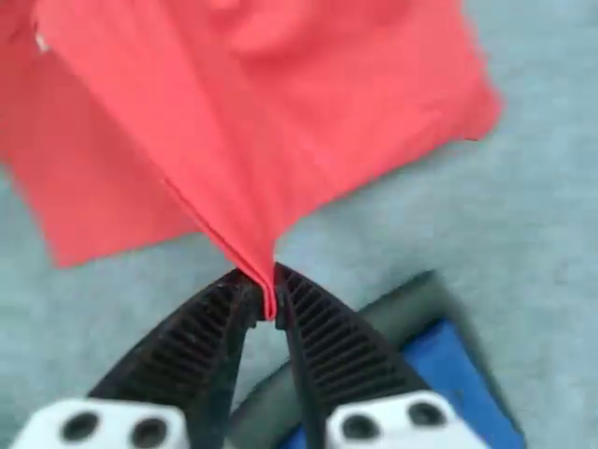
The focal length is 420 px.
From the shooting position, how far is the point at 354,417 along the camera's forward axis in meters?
0.074

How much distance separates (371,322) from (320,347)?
16.3 cm

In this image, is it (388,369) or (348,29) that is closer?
(388,369)

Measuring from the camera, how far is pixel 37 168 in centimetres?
20.4

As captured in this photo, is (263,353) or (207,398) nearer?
(207,398)

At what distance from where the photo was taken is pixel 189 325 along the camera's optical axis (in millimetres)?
101

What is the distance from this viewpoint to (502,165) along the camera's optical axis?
243 mm

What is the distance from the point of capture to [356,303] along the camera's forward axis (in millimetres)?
258

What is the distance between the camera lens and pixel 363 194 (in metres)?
0.235

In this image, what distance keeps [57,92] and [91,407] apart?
0.167 metres

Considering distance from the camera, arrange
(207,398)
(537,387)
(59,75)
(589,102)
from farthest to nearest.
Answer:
(537,387) → (589,102) → (59,75) → (207,398)

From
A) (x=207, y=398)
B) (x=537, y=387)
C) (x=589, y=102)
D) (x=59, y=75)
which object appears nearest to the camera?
(x=207, y=398)

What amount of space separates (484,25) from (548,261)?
0.152m

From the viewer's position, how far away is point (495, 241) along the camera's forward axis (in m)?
0.260

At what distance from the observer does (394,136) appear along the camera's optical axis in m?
0.213

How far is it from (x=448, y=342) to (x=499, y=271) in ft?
0.198

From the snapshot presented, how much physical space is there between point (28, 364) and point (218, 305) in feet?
0.619

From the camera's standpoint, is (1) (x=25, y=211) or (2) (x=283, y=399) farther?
(2) (x=283, y=399)

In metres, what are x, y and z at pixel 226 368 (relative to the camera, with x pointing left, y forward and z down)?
(0.015, 0.097, 0.034)

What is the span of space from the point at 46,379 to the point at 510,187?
0.948 ft

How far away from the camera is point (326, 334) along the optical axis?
0.100m

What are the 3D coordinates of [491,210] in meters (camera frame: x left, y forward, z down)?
(-0.117, 0.252, -0.005)

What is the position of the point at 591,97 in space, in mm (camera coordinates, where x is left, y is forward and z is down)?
(-168, 239, -69)
